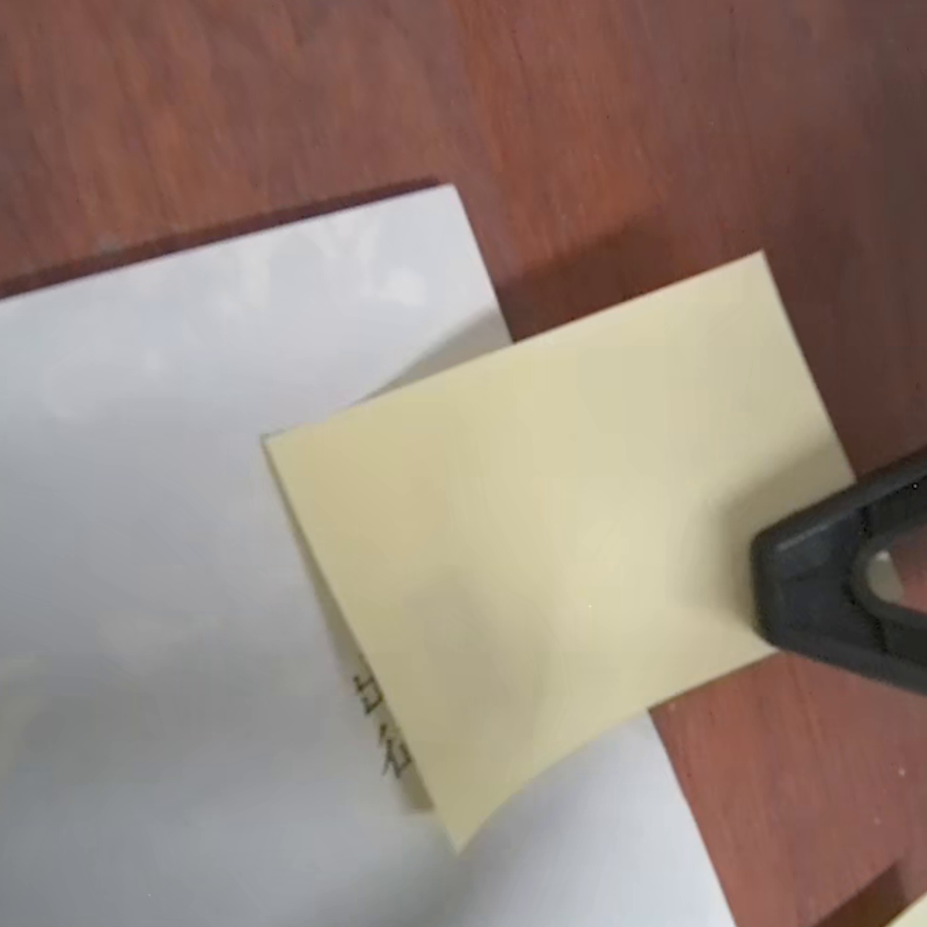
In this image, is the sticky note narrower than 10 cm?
yes
